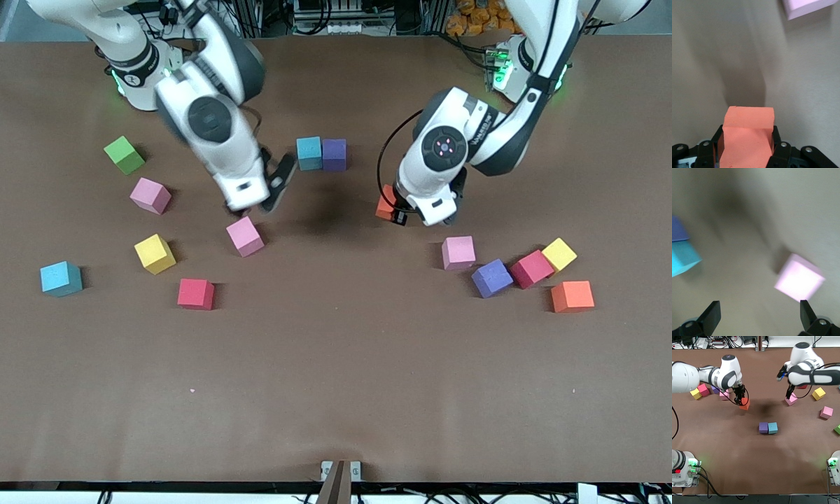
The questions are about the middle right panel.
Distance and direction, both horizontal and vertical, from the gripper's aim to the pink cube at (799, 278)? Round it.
right by 6 cm / up by 1 cm
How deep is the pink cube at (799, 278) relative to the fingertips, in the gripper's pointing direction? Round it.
about 7 cm
